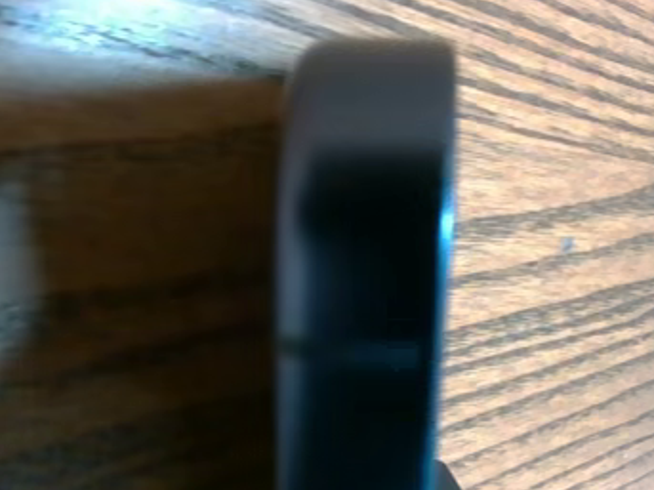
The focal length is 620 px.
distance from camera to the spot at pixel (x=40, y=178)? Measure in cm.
7.3 cm

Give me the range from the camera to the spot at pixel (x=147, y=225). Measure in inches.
3.2 in

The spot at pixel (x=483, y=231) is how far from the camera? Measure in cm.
11.5 cm

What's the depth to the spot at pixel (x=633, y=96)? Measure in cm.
13.2 cm

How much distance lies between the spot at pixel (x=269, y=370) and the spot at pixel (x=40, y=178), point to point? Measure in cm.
4.3 cm

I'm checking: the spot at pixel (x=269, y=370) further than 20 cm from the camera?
No

